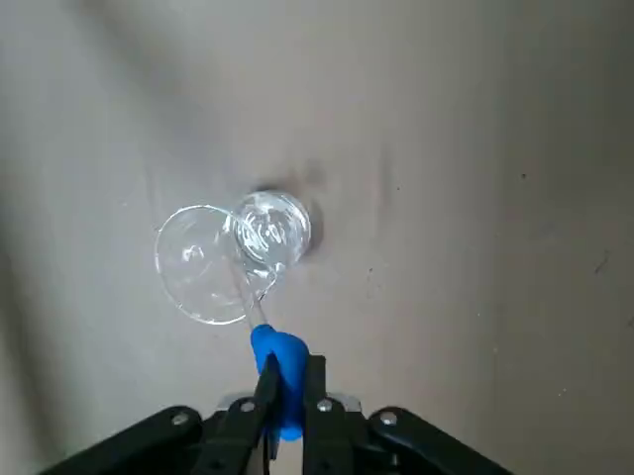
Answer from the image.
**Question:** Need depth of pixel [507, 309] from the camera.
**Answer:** Approximately 0.349 m

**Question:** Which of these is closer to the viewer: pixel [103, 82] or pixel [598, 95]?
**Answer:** Pixel [598, 95]

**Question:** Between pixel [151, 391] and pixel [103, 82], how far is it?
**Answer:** Approximately 0.374 m

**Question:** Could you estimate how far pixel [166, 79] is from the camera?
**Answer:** Approximately 0.382 m

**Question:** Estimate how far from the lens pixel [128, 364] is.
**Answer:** Approximately 0.491 m

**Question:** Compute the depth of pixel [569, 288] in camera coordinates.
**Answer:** Approximately 0.332 m

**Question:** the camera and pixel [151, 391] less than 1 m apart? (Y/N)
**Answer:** Y

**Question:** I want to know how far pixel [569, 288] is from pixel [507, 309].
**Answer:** Approximately 0.053 m

